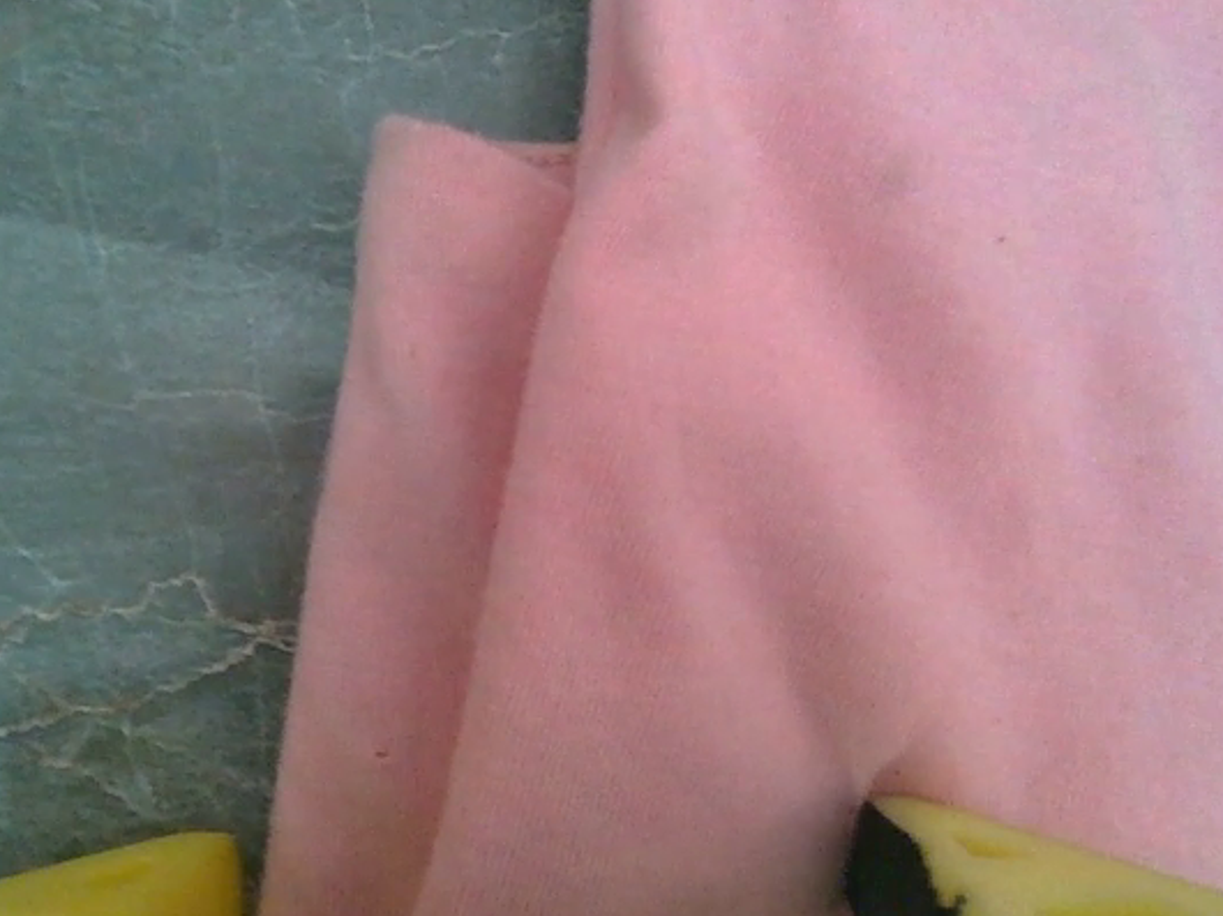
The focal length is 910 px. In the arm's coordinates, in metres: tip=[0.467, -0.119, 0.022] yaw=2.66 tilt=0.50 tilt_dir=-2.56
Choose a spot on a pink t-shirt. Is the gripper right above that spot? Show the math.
Pink t-shirt: at (806, 446)
Going straight down, the gripper lands at: (542, 848)
Gap right in the picture ~ 0.026 m
Gap up in the picture ~ 0.041 m
Picture right, in the arm's axes = (cos(yaw), sin(yaw)) = (cos(2.66), sin(2.66)) = (-0.886, 0.463)
Picture up, in the arm's axes = (-sin(yaw), cos(yaw)) = (-0.463, -0.886)
Move = gap right * picture right + gap up * picture up = 0.026 * (-0.886, 0.463) + 0.041 * (-0.463, -0.886) = (-0.042, -0.024) m
Target = tip + move = (0.467, -0.119) + (-0.042, -0.024) = (0.425, -0.143) m
Distance to move = sqrt((-0.042)**2 + (-0.024)**2) = 0.048 m
Lined up (within 0.02 m)? 0.048 >= 0.02, so no
